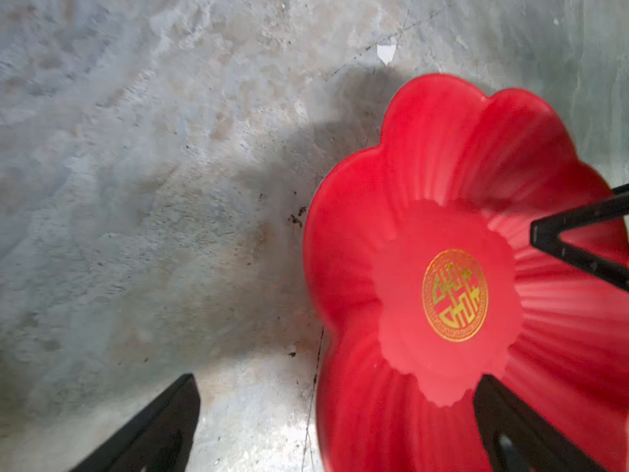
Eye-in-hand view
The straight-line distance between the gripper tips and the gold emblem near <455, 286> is 0.14 meters.
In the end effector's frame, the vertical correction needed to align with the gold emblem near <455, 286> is 0.04 meters down.
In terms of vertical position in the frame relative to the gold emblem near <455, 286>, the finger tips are further down.
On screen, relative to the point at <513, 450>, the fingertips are higher.
